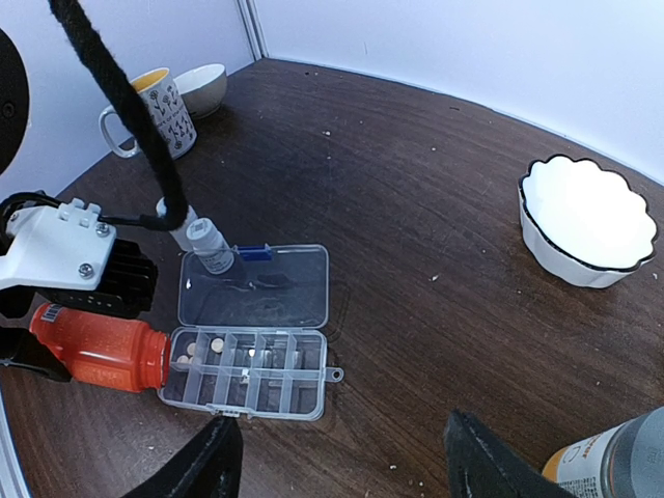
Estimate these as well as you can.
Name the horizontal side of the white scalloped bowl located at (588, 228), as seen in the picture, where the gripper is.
Left.
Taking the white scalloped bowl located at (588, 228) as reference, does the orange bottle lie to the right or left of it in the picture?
Left.
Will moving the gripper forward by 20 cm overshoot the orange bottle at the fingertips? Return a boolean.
True
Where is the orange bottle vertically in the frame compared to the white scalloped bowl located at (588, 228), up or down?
Down.
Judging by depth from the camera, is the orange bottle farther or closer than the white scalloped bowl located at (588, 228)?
Closer.
